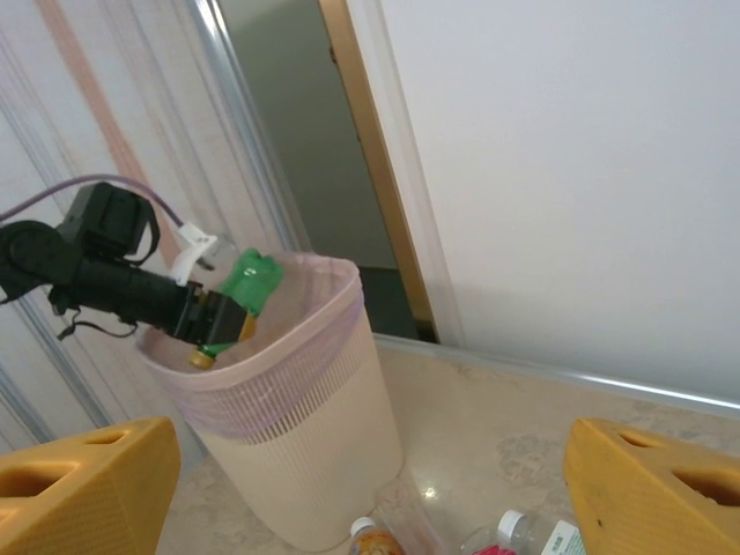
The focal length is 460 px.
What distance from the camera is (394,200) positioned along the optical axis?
86.0 centimetres

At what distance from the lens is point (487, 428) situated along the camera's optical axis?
0.664m

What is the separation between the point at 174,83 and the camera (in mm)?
780

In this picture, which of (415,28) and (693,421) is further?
(415,28)

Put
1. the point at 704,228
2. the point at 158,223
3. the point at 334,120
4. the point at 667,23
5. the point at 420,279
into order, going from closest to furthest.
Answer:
the point at 667,23, the point at 704,228, the point at 158,223, the point at 420,279, the point at 334,120

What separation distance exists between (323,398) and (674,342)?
52.4 cm

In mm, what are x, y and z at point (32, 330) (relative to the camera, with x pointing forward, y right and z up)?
(652, -483, -80)

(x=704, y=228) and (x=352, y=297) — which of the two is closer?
(x=352, y=297)

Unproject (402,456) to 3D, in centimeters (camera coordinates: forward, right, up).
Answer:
(65.5, 5.1, -26.2)

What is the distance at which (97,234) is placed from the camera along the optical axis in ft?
1.479

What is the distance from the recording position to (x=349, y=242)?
3030 millimetres

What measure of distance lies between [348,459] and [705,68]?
0.594m

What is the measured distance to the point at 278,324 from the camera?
0.705 m

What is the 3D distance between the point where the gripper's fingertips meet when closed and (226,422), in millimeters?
409

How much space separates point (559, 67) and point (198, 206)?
62.3 cm

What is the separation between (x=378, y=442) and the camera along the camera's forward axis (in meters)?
0.582

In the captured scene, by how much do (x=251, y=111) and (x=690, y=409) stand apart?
85.4 centimetres

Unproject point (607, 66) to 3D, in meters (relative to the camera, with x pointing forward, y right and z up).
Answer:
(0.548, 0.292, 0.253)

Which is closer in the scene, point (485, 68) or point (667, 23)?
point (667, 23)

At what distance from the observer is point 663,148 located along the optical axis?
21.81 inches

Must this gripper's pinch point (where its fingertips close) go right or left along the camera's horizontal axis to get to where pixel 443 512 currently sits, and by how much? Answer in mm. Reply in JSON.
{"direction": "right", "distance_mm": 94}

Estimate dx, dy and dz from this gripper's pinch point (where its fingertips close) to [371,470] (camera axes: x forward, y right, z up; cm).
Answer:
(47.7, 0.5, -21.2)

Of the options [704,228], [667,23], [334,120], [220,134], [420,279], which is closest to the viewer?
[667,23]

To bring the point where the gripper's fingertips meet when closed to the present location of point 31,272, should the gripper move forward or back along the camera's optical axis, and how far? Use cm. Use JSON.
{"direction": "forward", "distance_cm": 30.2}

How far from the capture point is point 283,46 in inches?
102.09

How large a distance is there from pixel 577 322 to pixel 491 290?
0.503 feet

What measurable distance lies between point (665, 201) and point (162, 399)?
83.6 centimetres
